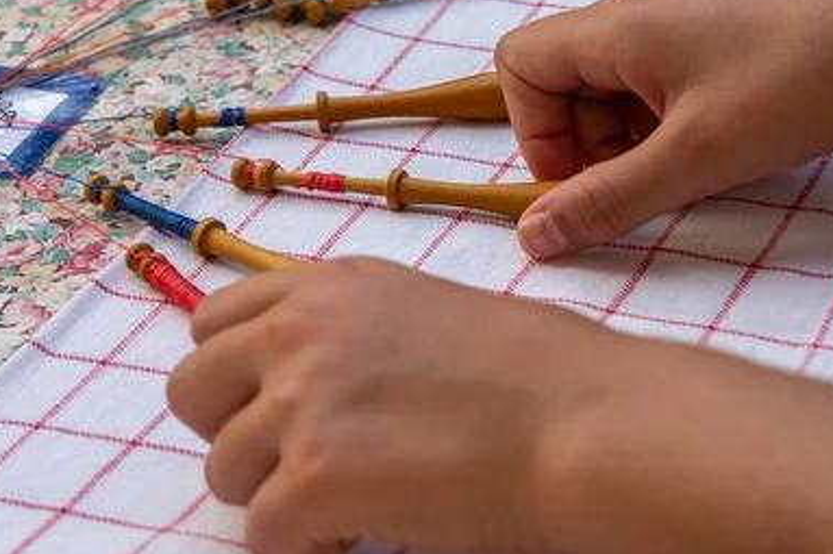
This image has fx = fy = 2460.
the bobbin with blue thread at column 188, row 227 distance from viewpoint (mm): 614
